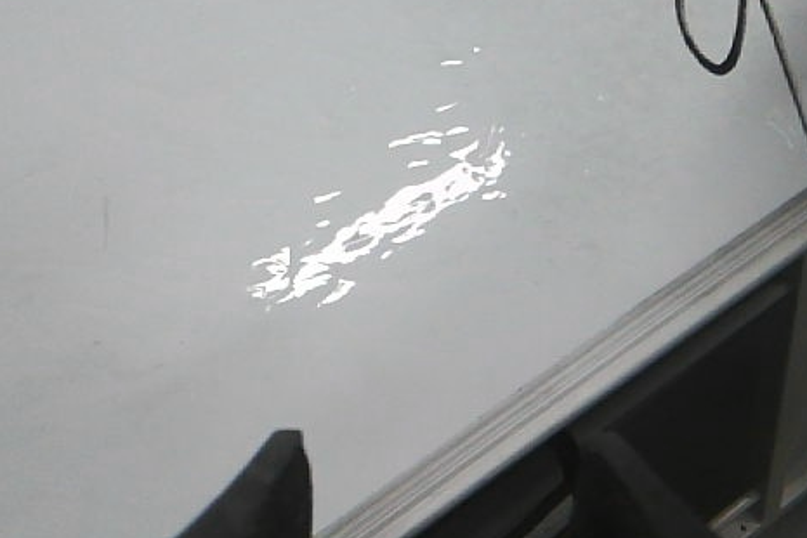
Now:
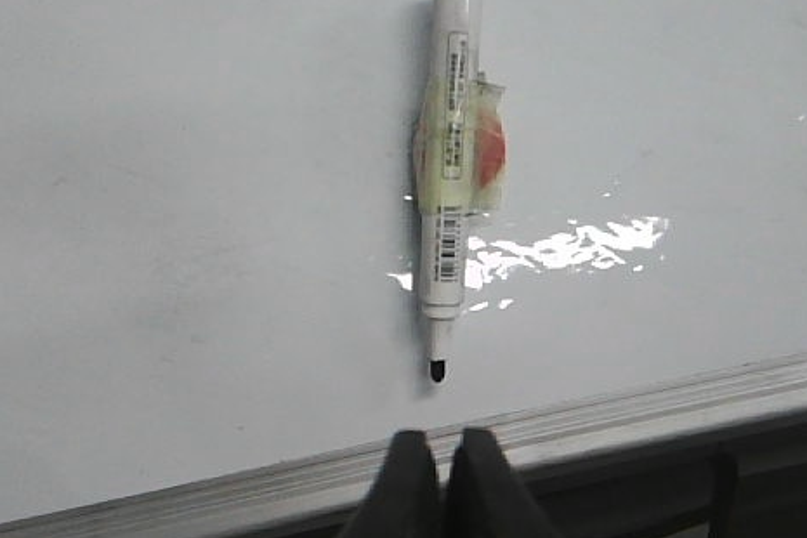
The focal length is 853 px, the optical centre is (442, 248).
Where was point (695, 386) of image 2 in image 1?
[480, 430]
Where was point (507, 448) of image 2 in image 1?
out of view
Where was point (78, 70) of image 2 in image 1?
out of view
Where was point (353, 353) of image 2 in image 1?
out of view
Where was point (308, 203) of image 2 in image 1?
[19, 431]
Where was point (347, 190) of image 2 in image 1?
[56, 399]
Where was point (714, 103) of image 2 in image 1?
[394, 165]
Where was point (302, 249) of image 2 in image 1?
[32, 477]
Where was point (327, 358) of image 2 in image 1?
out of view
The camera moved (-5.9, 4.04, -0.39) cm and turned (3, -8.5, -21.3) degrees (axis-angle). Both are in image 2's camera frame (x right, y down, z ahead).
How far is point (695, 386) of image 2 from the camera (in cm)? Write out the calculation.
In image 1: (480, 430)
Lens distortion: small
Corrected for the turn = (480, 430) rotated by (-3, 8.5, 21.3) degrees = (527, 504)
Disparity in x = 527 − 695 = -168 px
Pixels from centre = 527 − 442 = 85 px
Depth = (focal length × move right − pixels from centre × move ahead) ÷ disparity = (853 × (-5.9) − 85 × (-0.39)) ÷ (-168) = (-5032.7 − (-33.15)) ÷ (-168) = -4999.55 ÷ (-168) = 29.8 cm
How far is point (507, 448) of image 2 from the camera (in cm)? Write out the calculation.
In image 1: out of view, so can't triangulate
Estimated depth ≈ 28.9 cm
